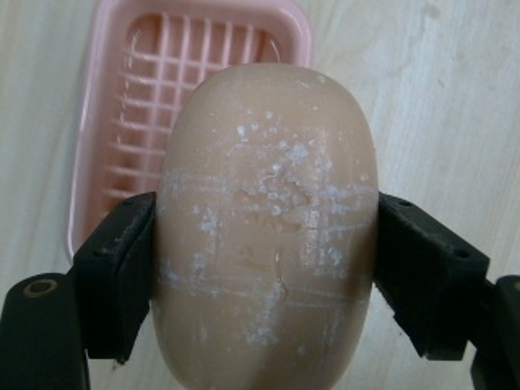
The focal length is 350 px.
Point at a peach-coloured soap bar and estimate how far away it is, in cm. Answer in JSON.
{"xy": [267, 197], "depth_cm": 7.6}
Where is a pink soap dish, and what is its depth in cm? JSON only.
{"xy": [164, 43], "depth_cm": 14.8}
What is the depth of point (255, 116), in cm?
7.8
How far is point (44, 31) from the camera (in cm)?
16.2
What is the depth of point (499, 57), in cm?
16.4
